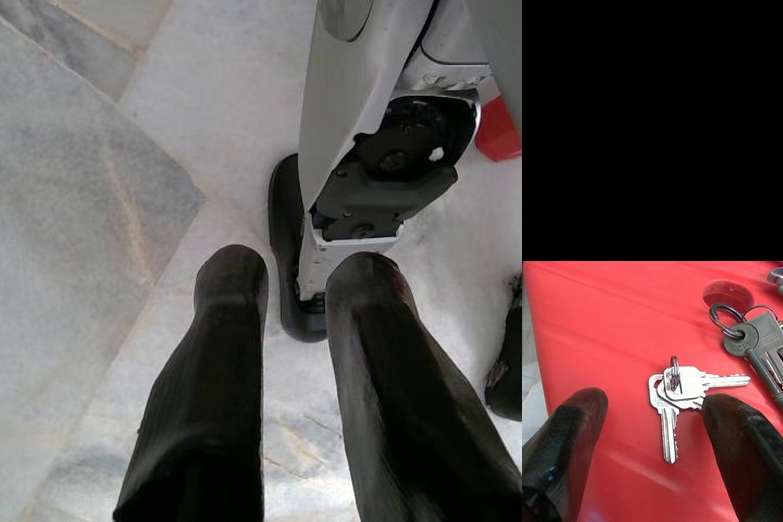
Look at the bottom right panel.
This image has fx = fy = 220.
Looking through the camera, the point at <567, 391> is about 0.117 m away.
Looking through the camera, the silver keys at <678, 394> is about 0.113 m away.
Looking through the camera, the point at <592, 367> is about 0.122 m away.
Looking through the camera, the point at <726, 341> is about 0.125 m away.
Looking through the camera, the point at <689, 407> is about 0.113 m away.
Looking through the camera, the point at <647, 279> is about 0.149 m away.
